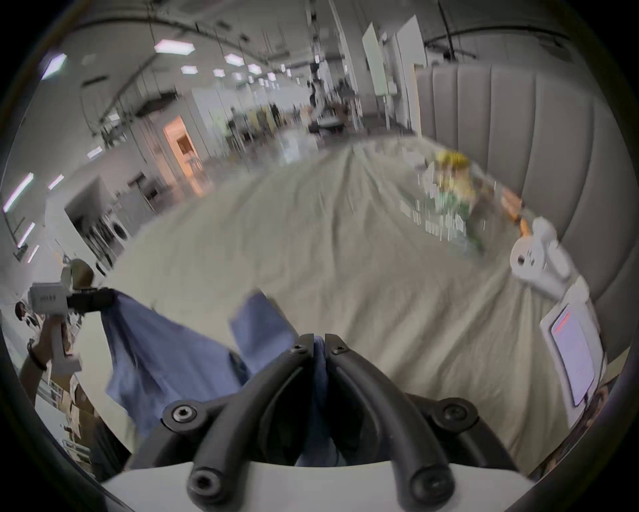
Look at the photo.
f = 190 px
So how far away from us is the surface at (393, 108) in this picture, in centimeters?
286.1 centimeters
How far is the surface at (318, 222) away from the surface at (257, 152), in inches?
191.2 inches
